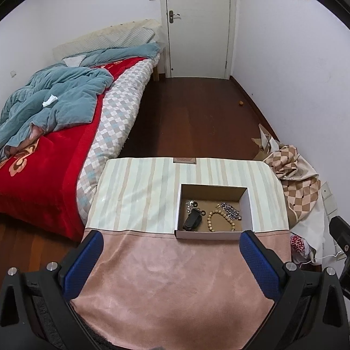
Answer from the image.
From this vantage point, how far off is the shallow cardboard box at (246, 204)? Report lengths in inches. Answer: Roughly 15.0 in.
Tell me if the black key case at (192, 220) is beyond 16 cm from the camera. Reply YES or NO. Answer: YES.
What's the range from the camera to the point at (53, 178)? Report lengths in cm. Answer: Roughly 43.4 cm.
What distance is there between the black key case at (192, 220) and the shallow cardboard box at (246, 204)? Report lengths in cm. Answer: Roughly 14.5 cm.
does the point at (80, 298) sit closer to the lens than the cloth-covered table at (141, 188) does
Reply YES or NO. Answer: YES.
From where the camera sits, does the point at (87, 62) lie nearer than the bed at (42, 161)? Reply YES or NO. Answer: NO.
